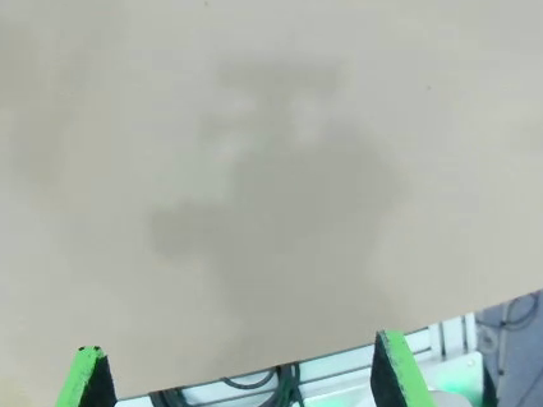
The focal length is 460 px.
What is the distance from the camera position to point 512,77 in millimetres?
313

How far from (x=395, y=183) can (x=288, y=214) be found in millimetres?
81

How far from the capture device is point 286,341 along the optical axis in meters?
0.351

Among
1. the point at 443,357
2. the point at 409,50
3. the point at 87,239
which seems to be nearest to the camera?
the point at 409,50

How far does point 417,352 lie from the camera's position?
518 mm

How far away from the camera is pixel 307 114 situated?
0.316m

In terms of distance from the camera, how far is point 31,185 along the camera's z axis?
31.9cm

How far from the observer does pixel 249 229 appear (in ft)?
1.086

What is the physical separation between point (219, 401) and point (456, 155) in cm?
39.3

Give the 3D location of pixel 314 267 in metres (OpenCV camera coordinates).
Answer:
(0.032, 0.047, 0.339)

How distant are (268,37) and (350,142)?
3.60 inches

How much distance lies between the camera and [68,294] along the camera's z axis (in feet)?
1.108

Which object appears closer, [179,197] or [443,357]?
[179,197]

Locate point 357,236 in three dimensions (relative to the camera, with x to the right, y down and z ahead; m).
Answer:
(0.063, 0.024, 0.335)

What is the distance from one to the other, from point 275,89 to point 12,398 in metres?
0.359

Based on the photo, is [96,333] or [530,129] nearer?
[530,129]

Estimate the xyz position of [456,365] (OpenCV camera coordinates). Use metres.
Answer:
(0.231, 0.193, 0.515)

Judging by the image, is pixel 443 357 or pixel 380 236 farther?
pixel 443 357

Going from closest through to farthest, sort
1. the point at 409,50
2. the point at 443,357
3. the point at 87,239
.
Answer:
the point at 409,50 < the point at 87,239 < the point at 443,357

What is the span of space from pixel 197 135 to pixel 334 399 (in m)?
0.371

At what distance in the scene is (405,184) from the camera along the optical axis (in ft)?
1.076

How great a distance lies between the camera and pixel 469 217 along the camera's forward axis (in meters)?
0.334

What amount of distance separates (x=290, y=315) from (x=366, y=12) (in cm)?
23.0
